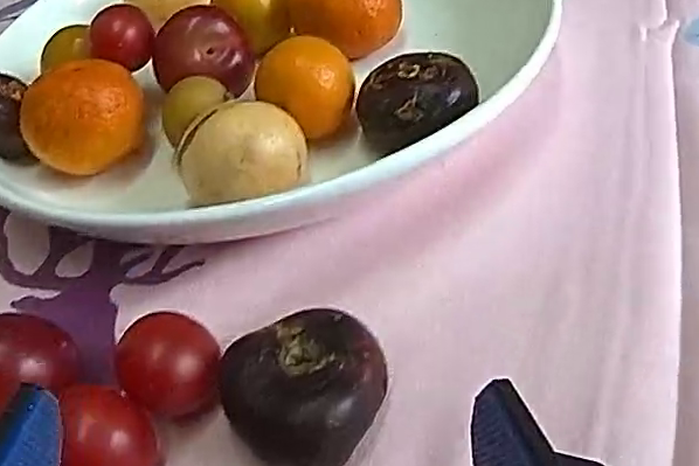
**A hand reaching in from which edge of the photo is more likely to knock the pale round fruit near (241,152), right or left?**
left

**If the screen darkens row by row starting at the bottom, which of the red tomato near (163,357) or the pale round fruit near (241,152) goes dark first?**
the red tomato

